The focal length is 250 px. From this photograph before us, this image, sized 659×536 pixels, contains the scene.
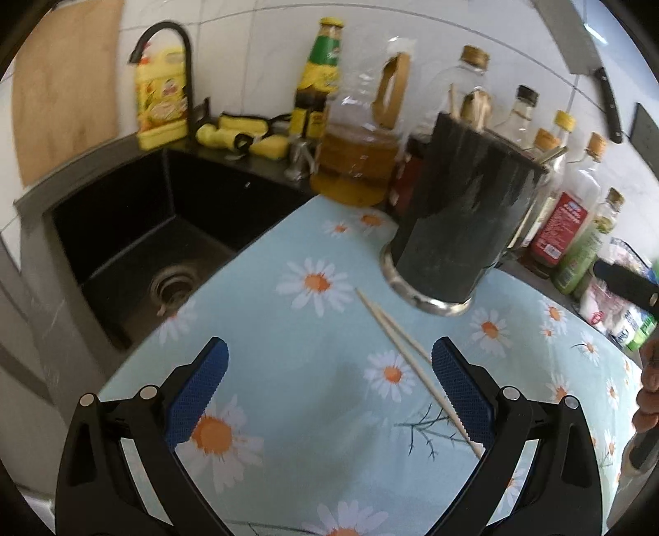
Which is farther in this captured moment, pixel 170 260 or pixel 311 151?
pixel 170 260

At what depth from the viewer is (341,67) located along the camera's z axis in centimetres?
31.6

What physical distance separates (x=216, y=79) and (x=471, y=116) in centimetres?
56.6

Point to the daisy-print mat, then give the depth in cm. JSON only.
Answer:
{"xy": [288, 330], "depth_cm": 18.9}

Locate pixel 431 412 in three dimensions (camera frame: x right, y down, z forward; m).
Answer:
(0.076, 0.106, 0.155)

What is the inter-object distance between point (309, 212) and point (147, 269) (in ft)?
1.249

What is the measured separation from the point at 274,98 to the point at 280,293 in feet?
1.391

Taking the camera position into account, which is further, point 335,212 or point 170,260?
point 170,260

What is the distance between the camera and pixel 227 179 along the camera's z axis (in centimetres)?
40.2

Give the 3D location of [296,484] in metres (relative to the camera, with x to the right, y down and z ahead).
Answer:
(-0.019, 0.129, 0.109)

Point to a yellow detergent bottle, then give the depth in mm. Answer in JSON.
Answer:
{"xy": [161, 99], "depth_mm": 366}

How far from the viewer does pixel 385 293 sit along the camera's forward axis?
0.235 metres

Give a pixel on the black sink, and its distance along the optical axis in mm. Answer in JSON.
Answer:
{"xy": [136, 231], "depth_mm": 457}

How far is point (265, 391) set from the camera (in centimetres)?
15.1

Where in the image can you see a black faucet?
[189, 69]

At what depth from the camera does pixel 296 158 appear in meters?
0.351

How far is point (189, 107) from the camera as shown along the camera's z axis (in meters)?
0.385

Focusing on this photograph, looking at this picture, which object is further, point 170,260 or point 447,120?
point 170,260

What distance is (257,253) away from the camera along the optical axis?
0.242m

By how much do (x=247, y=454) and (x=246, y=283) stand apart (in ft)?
0.459

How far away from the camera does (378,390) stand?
0.165 metres
